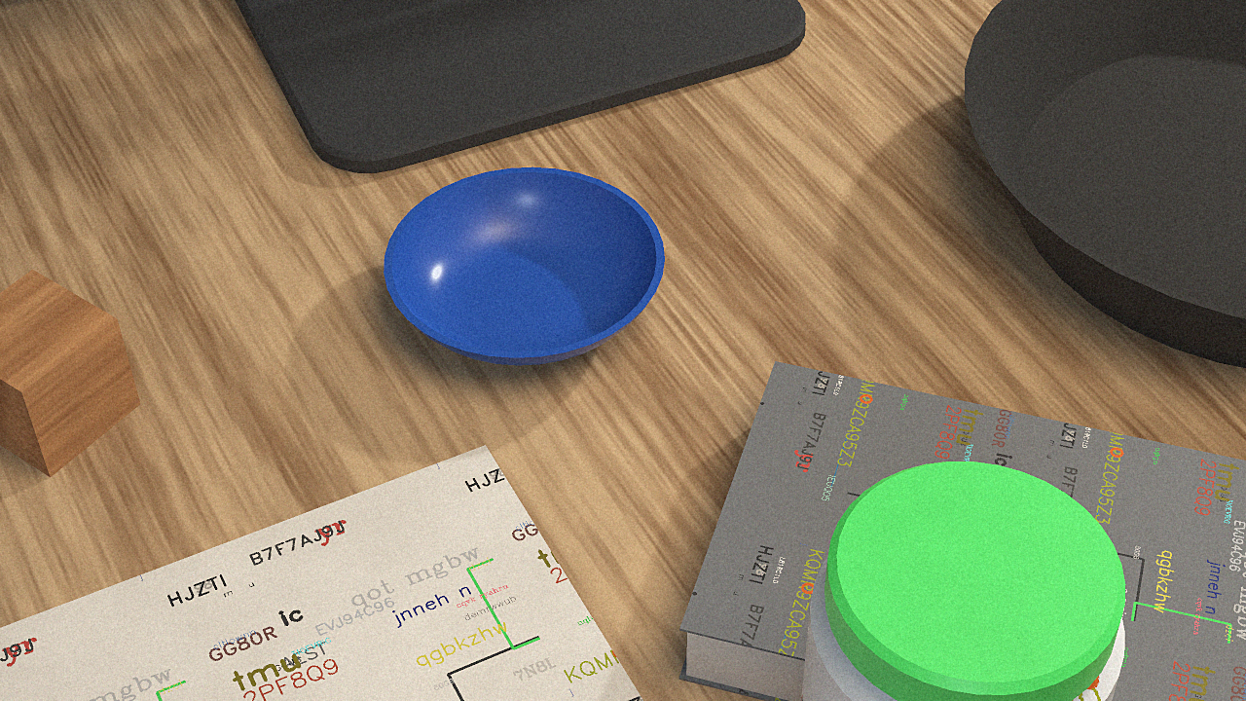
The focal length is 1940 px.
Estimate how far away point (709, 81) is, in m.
0.813
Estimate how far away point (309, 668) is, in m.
0.605
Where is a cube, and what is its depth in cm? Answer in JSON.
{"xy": [58, 373], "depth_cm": 64.3}
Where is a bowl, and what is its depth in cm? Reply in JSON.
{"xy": [524, 265], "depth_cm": 72.9}
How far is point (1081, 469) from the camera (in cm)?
62.5
